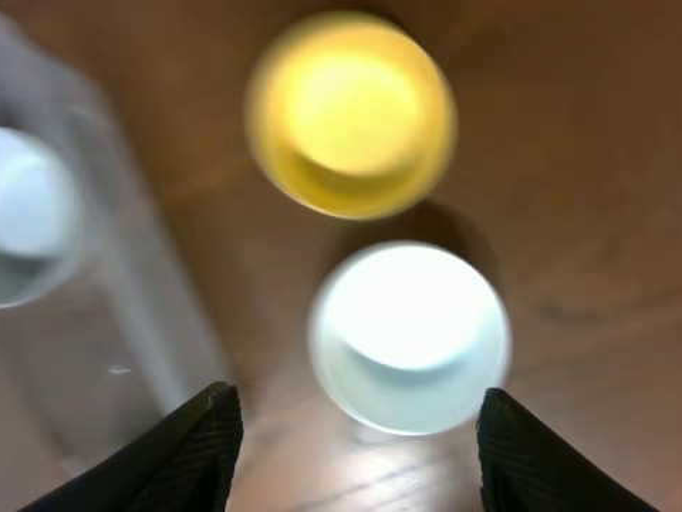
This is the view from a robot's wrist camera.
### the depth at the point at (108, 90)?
14 in or so.

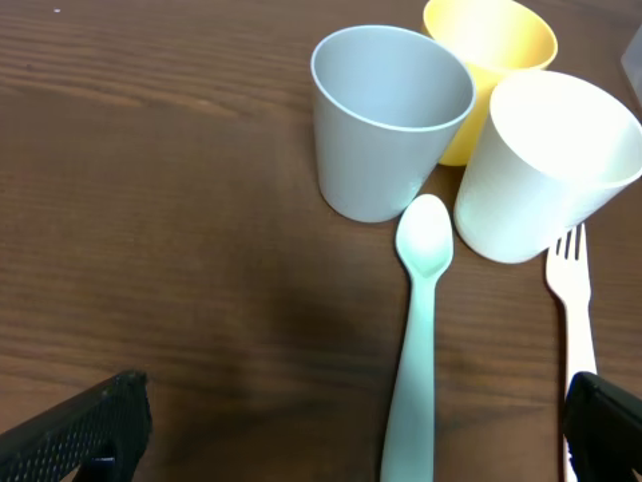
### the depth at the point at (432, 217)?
10 in or so.

